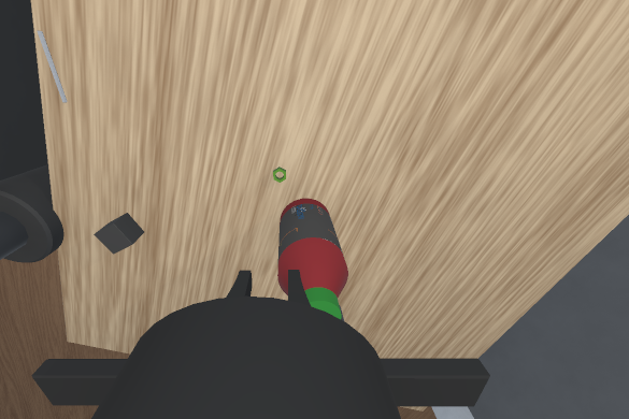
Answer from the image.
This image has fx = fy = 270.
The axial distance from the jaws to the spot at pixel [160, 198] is 6.8 in.
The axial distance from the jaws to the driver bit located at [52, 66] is 6.6 in.
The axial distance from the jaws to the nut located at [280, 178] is 6.7 in.
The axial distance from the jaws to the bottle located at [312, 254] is 2.8 in.
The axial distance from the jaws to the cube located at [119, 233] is 5.7 in.
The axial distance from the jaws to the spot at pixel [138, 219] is 6.8 in.
